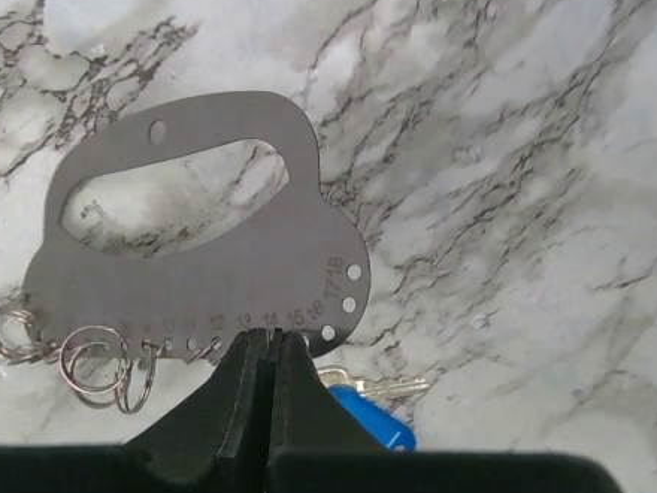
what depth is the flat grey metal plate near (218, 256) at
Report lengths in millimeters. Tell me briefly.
The distance from the camera to the flat grey metal plate near (218, 256) is 231 millimeters.
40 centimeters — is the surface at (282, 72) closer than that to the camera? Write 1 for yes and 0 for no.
1
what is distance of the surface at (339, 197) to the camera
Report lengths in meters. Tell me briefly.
Seen from the camera, the surface at (339, 197) lies at a depth of 0.235 meters.
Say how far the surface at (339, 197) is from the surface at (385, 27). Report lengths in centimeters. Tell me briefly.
The Euclidean distance from the surface at (339, 197) to the surface at (385, 27) measures 6.7 centimeters.
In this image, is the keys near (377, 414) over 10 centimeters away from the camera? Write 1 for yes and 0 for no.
1
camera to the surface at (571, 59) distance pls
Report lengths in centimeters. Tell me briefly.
The surface at (571, 59) appears at a camera distance of 23.9 centimeters.
